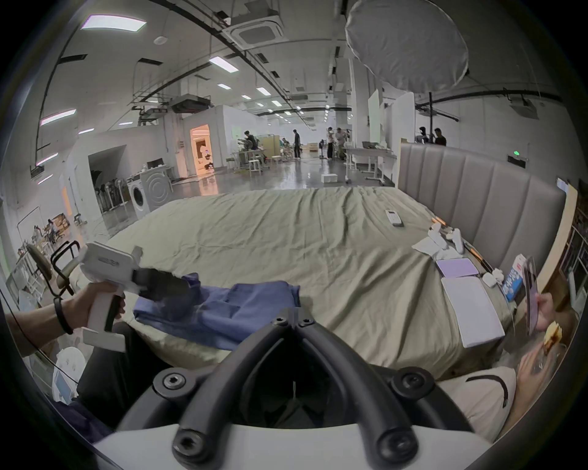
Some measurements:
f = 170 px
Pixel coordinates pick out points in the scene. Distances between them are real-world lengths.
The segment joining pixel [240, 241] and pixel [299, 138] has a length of 7.63 metres.
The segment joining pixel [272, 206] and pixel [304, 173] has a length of 3.96 metres.
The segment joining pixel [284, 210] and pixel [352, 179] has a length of 3.39 metres.
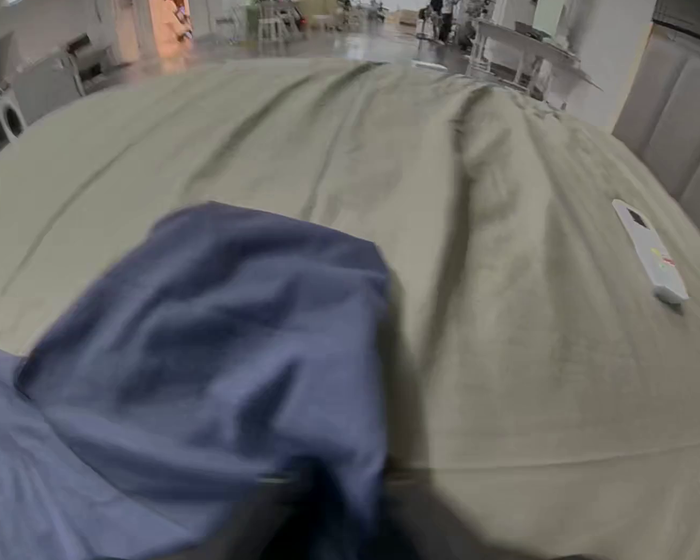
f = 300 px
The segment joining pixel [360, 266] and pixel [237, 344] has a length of 0.07 metres.
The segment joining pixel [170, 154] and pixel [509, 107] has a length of 0.51 metres.
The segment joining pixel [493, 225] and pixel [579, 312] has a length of 0.08 metres.
